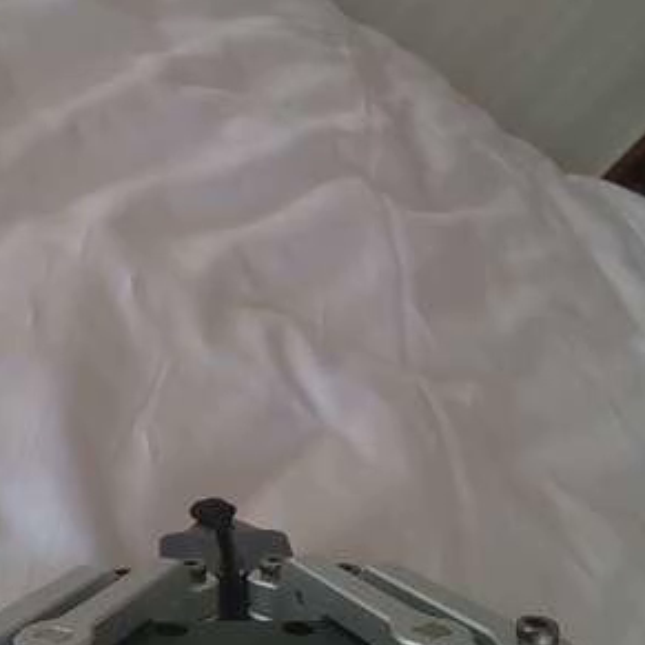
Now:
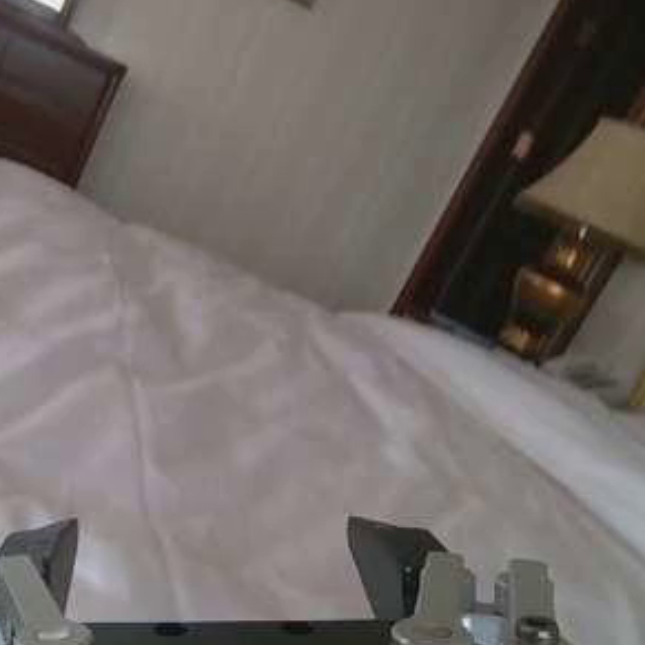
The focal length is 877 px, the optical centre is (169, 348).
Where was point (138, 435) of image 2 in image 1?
[395, 266]
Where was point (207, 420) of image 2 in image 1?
[461, 264]
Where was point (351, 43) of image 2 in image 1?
out of view
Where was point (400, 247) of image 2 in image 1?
[629, 115]
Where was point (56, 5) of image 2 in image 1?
out of view
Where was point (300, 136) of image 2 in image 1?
out of view
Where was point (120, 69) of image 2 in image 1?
out of view
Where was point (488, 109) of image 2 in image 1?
out of view
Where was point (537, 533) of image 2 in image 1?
out of view
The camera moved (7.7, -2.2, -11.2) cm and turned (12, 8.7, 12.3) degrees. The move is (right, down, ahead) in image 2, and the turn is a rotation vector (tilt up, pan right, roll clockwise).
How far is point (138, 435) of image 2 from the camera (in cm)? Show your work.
Same point in image 1: (395, 266)
Lens distortion: small
Without the rotation = (395, 266) rotated by (-12, -8.7, -12.3) degrees = (255, 418)
Disparity in x = 255 - 138 = 117 px
Pixels from centre = 255 - 169 = 86 px
Depth = (focal length · move right - pixels from centre · move ahead) / disparity = (877 · 7.7 - 86 · (-11.2)) / 117 = (6752.9 - (-963.2)) / 117 = 7716.1 / 117 = 65.9 cm
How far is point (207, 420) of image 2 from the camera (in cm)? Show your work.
Same point in image 1: (461, 264)
Lens distortion: small
Without the rotation = (461, 264) rotated by (-12, -8.7, -12.3) degrees = (315, 403)
Disparity in x = 315 - 207 = 108 px
Pixels from centre = 315 - 169 = 146 px
Depth = (focal length · move right - pixels from centre · move ahead) / disparity = (877 · 7.7 - 146 · (-11.2)) / 108 = (6752.9 - (-1635.2)) / 108 = 8388.1 / 108 = 77.7 cm
